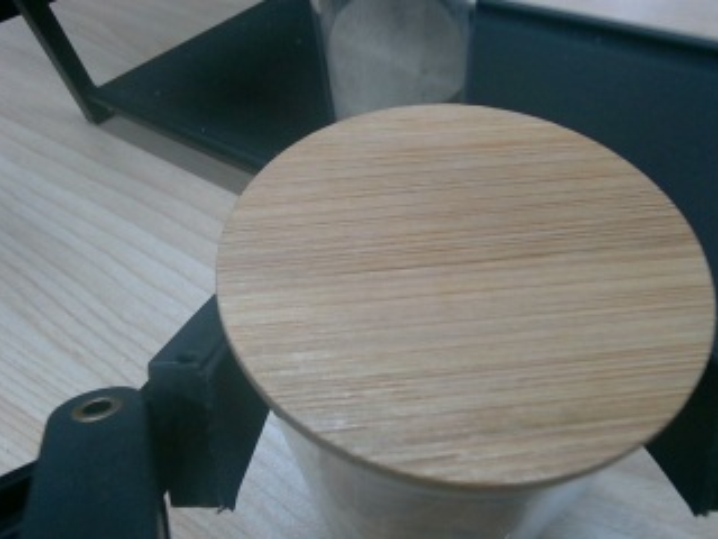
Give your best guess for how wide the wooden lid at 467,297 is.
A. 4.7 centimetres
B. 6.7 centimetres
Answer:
B
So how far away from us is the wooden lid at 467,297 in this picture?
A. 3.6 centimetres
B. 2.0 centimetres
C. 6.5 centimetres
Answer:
C
